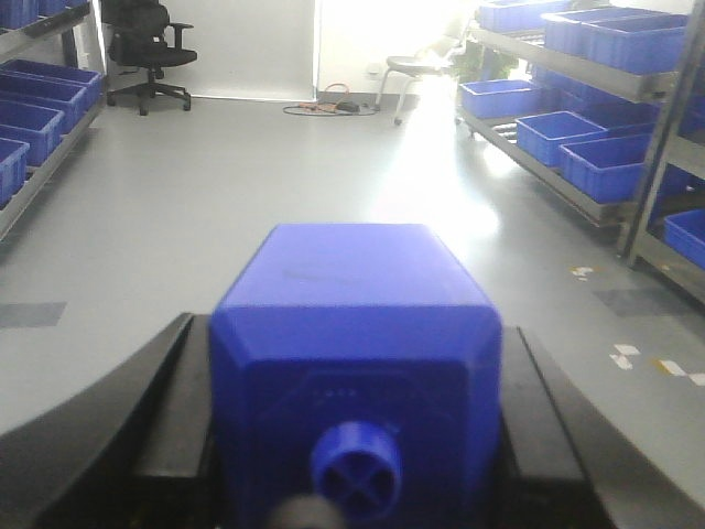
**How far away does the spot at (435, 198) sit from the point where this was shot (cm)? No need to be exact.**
Approximately 273 cm.

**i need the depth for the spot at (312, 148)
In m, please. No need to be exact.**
Approximately 3.35 m.

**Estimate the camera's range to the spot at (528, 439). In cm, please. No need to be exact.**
Approximately 8 cm.

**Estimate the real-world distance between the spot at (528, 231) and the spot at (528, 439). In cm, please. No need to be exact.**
Approximately 250 cm.

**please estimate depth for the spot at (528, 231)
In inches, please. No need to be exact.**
Approximately 96 in.

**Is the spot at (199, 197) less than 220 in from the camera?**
Yes.

